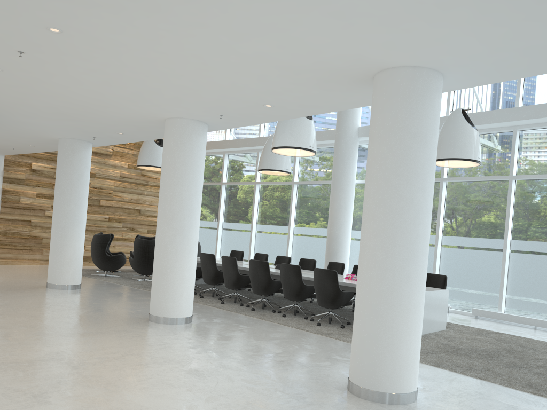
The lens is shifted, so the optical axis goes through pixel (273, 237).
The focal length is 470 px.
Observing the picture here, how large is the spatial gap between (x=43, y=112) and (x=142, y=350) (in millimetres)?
4405

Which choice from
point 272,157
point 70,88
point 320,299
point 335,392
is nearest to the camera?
point 335,392

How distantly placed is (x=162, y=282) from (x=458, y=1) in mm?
5400

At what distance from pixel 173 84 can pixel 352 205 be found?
8055 mm

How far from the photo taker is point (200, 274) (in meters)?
10.6

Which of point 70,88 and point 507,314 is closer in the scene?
point 70,88

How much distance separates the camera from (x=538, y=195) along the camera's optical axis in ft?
33.1

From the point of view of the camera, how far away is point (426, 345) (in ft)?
23.2

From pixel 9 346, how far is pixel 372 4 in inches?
195

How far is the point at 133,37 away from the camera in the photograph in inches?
165

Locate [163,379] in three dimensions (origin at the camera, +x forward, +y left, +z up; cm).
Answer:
(450, 105, -135)

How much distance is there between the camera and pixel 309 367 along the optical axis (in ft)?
17.6

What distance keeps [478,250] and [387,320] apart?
7.56m

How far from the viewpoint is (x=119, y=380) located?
438 centimetres

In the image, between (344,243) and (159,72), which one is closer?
(159,72)

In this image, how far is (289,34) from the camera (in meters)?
3.87

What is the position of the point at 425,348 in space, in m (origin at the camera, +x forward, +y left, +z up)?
(6.84, -2.19, -1.60)

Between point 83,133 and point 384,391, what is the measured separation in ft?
24.2

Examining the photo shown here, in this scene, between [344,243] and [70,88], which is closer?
[70,88]

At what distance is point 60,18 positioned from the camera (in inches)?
155

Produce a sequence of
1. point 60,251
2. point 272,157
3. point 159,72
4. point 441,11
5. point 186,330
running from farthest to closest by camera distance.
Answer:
point 272,157
point 60,251
point 186,330
point 159,72
point 441,11

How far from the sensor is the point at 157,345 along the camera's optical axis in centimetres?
577

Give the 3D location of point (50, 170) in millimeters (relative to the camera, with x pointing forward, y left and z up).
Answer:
(14286, 6726, 2045)
